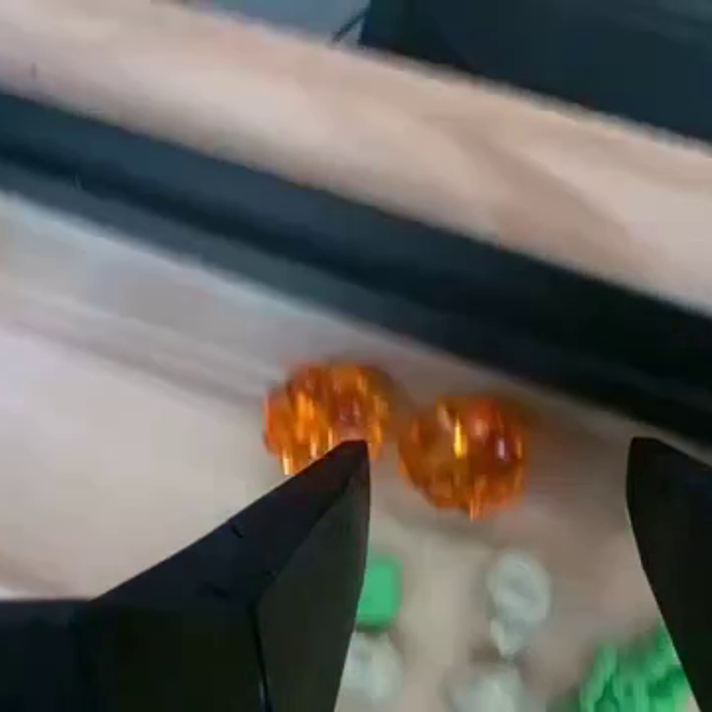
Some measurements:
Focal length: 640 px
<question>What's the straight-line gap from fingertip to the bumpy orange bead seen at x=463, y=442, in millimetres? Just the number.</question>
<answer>11</answer>
